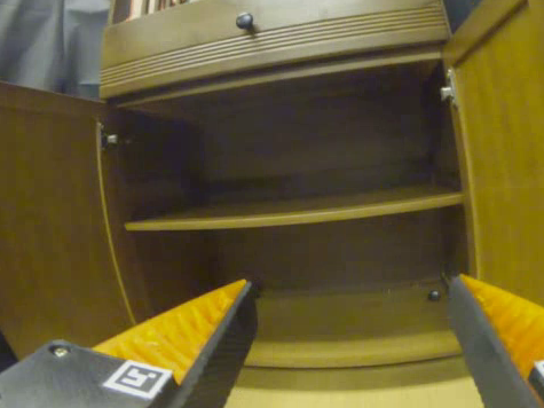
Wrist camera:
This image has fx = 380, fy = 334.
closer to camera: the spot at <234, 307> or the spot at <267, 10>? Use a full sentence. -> Looking at the spot at <234, 307> and the spot at <267, 10>, the camera sits closer to the spot at <234, 307>.
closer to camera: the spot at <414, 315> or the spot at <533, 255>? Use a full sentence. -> Looking at the spot at <414, 315> and the spot at <533, 255>, the camera sits closer to the spot at <533, 255>.
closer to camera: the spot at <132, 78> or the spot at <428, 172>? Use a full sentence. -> Looking at the spot at <132, 78> and the spot at <428, 172>, the camera sits closer to the spot at <132, 78>.
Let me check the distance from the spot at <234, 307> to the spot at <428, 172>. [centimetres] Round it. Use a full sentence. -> As the crow flies, the spot at <234, 307> to the spot at <428, 172> is 71cm.
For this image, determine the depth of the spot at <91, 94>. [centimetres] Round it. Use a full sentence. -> From the viewpoint of this photo, the spot at <91, 94> is 84cm away.
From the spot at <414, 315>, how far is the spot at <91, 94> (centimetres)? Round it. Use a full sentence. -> The distance separating the spot at <414, 315> and the spot at <91, 94> is roughly 94cm.
